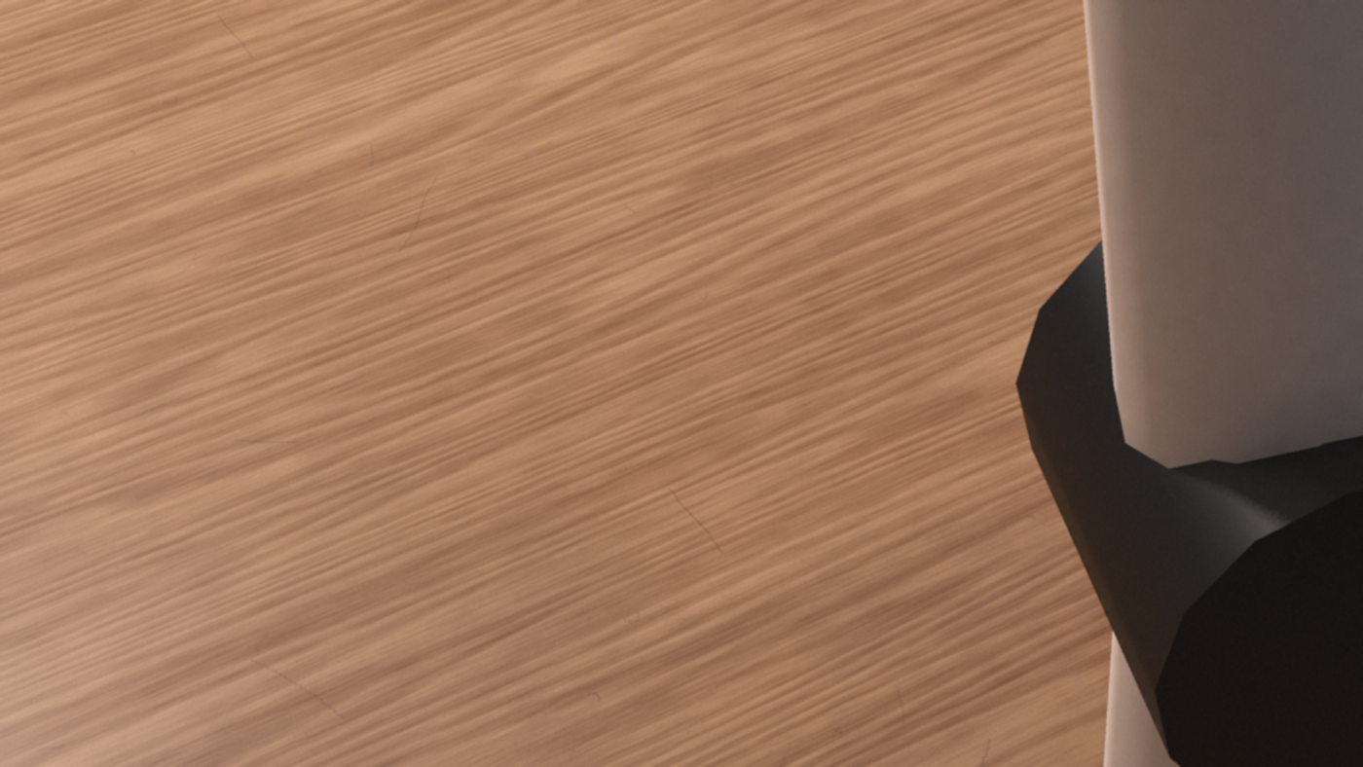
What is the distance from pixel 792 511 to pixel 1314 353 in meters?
0.335

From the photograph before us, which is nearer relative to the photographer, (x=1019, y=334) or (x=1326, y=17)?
(x=1326, y=17)

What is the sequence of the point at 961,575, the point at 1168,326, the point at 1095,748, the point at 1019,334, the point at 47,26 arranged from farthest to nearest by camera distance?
the point at 47,26
the point at 1019,334
the point at 961,575
the point at 1095,748
the point at 1168,326

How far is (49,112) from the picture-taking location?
0.934m

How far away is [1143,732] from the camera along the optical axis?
0.526 m

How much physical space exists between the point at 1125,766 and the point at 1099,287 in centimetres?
8.5

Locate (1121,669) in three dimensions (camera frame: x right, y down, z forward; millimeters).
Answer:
(74, 48, 526)

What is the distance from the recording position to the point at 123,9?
0.978 meters

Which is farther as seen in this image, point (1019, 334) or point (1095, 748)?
point (1019, 334)

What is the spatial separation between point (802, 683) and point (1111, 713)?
0.642 feet

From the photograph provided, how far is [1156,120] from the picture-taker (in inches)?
17.24

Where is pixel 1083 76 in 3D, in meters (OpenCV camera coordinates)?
(0.120, -0.092, 0.928)

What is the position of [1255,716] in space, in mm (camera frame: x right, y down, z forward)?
(89, 52, 484)

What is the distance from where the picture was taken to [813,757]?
71.4 centimetres

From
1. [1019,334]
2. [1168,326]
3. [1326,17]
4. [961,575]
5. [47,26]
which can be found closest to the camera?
[1326,17]

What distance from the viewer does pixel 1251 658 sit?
47.5 centimetres

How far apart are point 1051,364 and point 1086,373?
0.040 feet

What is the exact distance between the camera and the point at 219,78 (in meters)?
0.945

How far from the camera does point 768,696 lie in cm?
73.0

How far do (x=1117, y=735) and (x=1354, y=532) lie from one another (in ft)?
0.284

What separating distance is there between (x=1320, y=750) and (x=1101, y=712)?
0.231 meters

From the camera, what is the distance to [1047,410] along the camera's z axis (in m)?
0.521
